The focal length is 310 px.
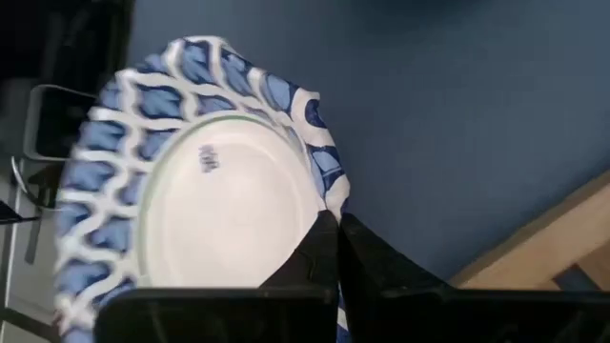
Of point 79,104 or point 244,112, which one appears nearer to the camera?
point 244,112

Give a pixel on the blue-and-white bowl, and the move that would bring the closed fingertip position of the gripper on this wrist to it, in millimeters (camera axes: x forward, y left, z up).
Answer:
(195, 233), offset (54, 69, -14)

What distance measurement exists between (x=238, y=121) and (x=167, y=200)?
0.193 feet

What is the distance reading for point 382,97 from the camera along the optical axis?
163 mm

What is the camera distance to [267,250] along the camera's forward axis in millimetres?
153

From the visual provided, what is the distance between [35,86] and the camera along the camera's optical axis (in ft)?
0.565

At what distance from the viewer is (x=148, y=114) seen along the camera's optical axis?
0.524ft

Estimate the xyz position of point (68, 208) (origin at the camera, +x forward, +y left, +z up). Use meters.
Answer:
(0.148, 0.115, -0.017)

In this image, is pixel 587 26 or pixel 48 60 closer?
pixel 587 26

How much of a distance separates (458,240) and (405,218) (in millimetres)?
27

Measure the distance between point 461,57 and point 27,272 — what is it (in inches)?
12.91

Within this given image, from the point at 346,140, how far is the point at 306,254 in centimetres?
10.4

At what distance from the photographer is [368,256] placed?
72 millimetres

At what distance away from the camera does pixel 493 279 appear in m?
0.133

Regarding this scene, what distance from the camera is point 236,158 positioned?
0.159 metres

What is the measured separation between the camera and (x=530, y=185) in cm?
14.3

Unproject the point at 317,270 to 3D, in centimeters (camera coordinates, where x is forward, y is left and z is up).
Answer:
(6.6, -0.3, -2.1)

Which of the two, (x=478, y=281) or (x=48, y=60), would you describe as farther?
(x=48, y=60)
